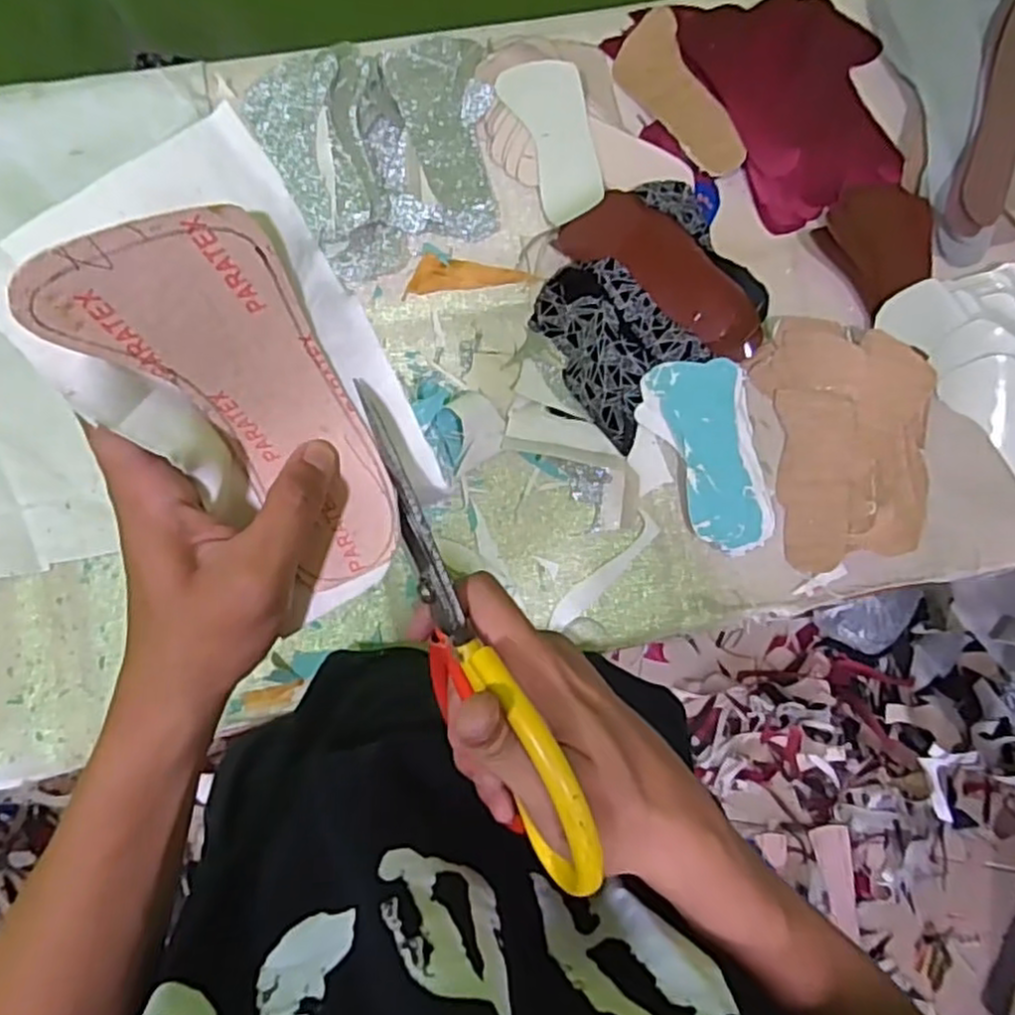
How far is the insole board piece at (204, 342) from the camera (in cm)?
25.4
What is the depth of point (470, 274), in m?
0.671
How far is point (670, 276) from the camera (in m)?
0.641
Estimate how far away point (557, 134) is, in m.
0.663
